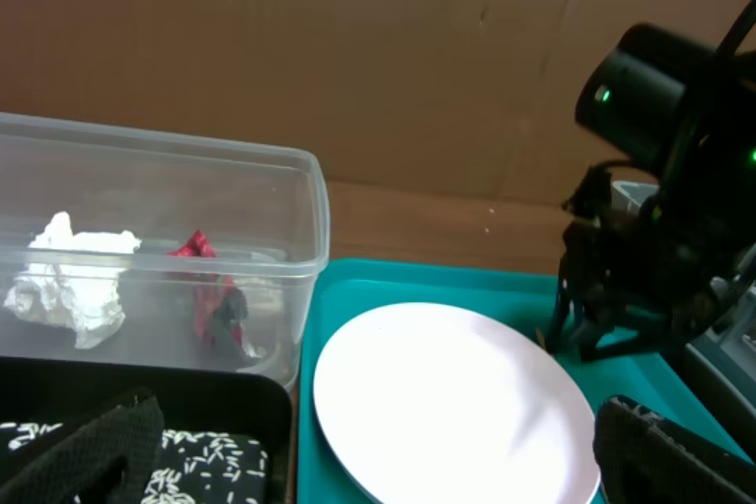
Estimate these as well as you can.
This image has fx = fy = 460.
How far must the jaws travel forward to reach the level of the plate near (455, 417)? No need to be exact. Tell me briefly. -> About 149 mm, forward only.
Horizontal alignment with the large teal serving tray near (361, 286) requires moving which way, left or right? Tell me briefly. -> From what I can see, left.
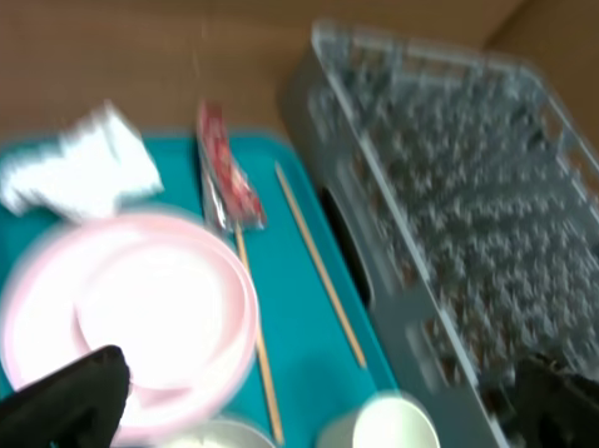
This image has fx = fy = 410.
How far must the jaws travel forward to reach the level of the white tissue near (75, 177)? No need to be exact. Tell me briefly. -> About 253 mm, forward only.
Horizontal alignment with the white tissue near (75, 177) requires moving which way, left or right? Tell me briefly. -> From what I can see, left.
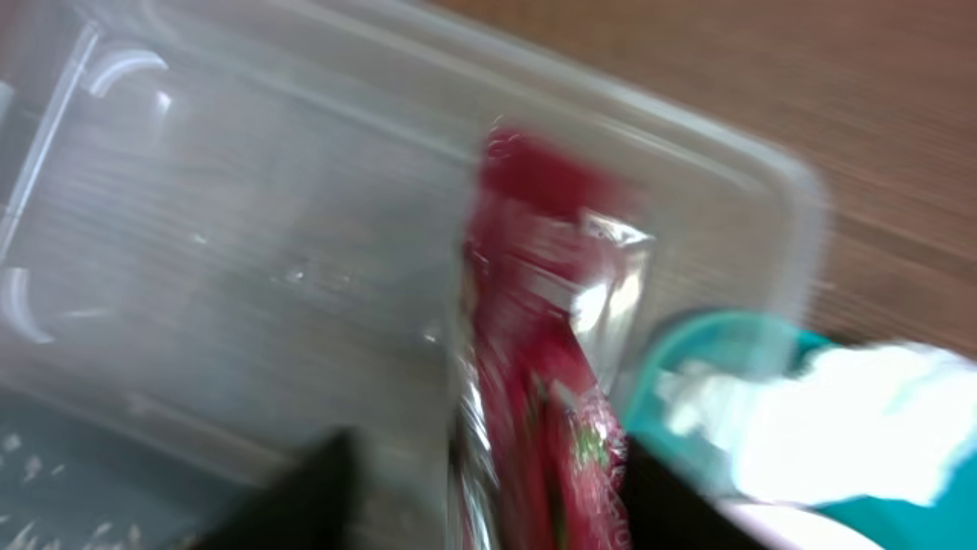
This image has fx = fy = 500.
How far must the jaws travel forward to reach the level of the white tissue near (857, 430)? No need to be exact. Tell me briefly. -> About 90 mm, forward only.
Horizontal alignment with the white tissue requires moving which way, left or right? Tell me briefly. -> From what I can see, right.
